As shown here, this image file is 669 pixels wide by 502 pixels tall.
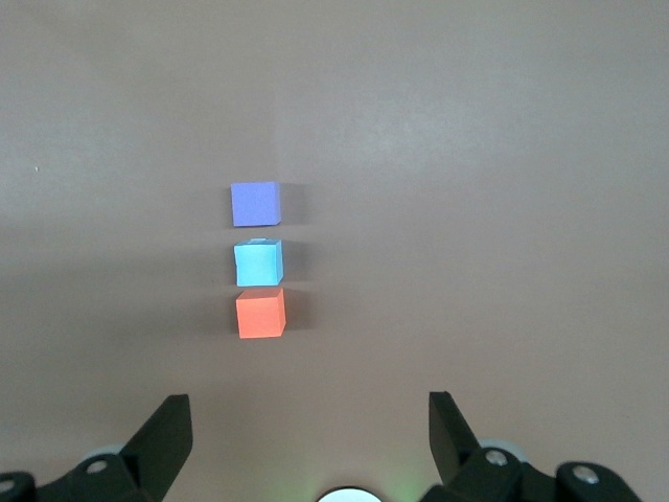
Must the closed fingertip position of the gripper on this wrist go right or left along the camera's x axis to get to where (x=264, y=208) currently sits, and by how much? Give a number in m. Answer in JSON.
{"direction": "left", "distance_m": 0.091}

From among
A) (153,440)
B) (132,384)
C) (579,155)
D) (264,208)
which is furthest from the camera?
(132,384)

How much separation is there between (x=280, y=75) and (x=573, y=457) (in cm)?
79.9

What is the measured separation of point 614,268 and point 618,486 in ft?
2.183

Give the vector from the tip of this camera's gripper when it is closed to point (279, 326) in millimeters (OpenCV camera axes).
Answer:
(-75, 50, 437)

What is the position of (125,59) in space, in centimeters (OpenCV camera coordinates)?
(-31.1, -28.5, 59.1)

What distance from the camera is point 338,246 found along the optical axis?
0.638 metres

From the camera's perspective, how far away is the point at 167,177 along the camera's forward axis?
62.1cm

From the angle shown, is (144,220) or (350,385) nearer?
(144,220)

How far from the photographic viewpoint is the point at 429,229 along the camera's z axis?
24.86 inches

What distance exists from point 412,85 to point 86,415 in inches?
30.20

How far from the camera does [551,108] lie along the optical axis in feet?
1.960

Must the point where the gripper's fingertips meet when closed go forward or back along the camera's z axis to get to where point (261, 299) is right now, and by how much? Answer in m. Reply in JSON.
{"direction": "forward", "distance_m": 0.433}

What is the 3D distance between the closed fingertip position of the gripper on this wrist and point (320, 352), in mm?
518

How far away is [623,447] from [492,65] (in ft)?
2.218

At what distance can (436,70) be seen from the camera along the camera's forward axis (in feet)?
1.934

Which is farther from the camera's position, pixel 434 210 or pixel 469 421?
pixel 469 421

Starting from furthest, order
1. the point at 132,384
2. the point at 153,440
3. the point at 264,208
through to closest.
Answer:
1. the point at 132,384
2. the point at 264,208
3. the point at 153,440

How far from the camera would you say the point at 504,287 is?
0.646 meters

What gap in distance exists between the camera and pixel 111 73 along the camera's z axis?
1.951 feet

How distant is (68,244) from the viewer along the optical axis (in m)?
0.641

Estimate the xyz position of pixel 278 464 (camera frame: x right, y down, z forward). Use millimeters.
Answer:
(-103, 374, 708)

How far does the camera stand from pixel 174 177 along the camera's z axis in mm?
621

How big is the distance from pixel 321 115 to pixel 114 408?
602mm

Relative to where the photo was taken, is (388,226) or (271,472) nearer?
(388,226)

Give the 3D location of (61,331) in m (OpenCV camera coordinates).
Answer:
(-0.460, 0.131, 0.667)

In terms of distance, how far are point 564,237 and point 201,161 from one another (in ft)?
1.895
